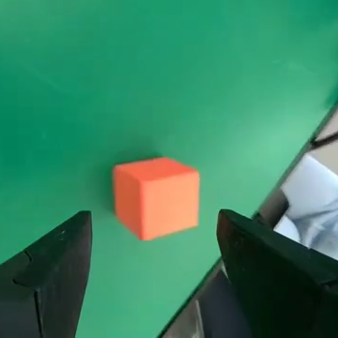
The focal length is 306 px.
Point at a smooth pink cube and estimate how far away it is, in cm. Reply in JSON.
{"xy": [157, 196], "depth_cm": 13.5}
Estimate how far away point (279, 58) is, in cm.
19.0
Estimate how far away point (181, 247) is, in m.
0.198
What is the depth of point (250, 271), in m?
0.082
